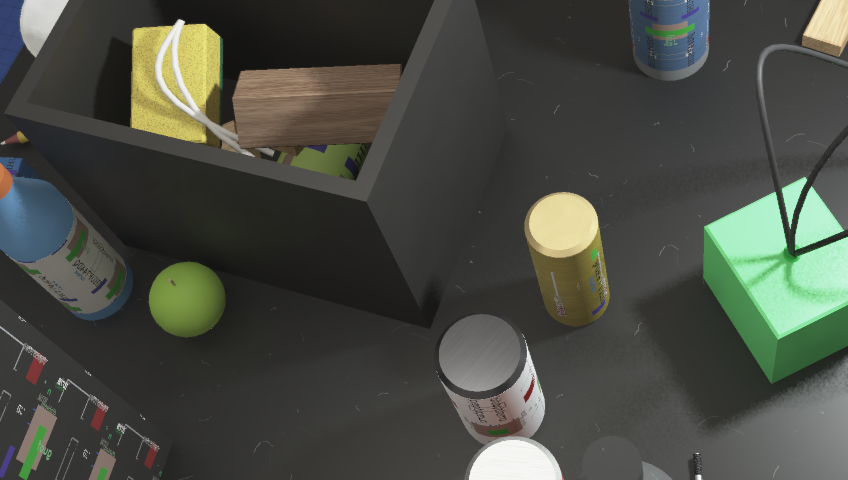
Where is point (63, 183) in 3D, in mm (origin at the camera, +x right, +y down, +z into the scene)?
(-339, -53, 1149)

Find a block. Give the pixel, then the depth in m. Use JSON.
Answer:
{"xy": [313, 105], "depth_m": 0.927}

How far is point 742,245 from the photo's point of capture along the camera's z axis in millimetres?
884

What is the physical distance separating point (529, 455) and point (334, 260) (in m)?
0.227

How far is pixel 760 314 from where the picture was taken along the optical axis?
86.2 centimetres

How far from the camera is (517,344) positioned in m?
0.853

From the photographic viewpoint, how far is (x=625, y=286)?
0.989 m

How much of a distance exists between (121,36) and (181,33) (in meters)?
0.068

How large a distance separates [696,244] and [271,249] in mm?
343

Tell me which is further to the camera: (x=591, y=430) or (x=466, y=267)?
(x=466, y=267)

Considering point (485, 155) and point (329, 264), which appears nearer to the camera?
point (329, 264)

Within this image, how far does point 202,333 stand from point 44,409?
219 mm

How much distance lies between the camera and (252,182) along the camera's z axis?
857 mm

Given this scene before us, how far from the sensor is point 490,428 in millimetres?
901

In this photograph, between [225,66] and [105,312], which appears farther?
[225,66]

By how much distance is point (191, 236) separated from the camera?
101.3cm

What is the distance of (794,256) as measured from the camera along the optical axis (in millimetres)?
866

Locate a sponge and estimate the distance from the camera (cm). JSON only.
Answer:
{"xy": [195, 78], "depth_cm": 96.0}

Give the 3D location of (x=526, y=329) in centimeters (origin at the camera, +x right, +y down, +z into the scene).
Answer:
(8.3, 7.2, 98.9)
